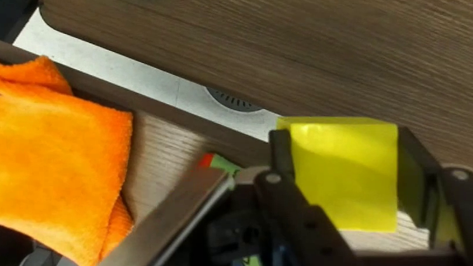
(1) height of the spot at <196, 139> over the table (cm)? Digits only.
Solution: 13.0
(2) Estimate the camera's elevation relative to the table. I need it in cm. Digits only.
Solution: 31.1
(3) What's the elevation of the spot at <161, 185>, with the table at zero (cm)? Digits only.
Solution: 12.9
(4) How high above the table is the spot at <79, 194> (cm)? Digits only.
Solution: 14.9
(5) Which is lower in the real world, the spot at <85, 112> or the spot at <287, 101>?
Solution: spot at <287, 101>
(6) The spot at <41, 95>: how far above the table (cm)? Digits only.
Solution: 15.3
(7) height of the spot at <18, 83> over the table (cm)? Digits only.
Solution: 15.3
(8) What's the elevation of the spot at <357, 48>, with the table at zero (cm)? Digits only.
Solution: 0.0
